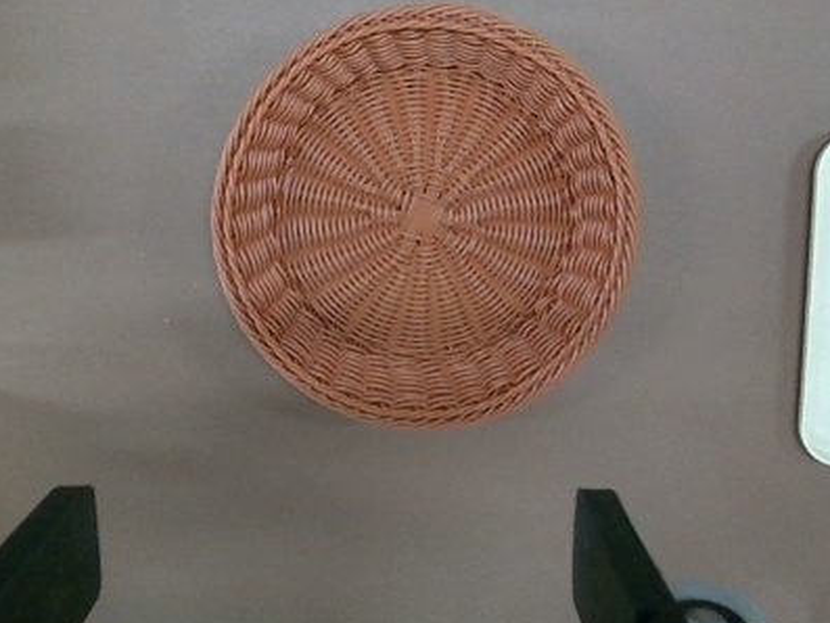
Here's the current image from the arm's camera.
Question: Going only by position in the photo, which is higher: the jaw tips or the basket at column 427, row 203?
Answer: the basket at column 427, row 203

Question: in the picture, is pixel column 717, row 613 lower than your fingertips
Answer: yes

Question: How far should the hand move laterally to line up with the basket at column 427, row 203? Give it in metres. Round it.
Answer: 0.03 m to the right

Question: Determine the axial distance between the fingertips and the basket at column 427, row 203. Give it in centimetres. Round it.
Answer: 44 cm

